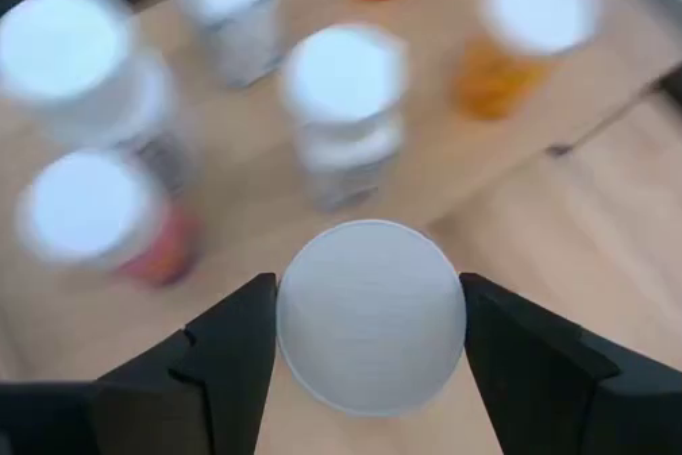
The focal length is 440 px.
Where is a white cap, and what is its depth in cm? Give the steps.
Position in the image: (372, 312)
Endpoints: (371, 220), (371, 415)
Size in the image = 415 − 220 = 195 px
Real size ≈ 4.5 cm
Distance from the camera = focal length × real size / size in the image = 440 × 4.5 / 195 = 10.2 cm
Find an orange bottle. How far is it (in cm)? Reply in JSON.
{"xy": [538, 3], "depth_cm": 19.0}
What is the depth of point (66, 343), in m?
0.204
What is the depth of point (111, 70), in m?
0.147
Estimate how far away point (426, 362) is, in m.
0.100
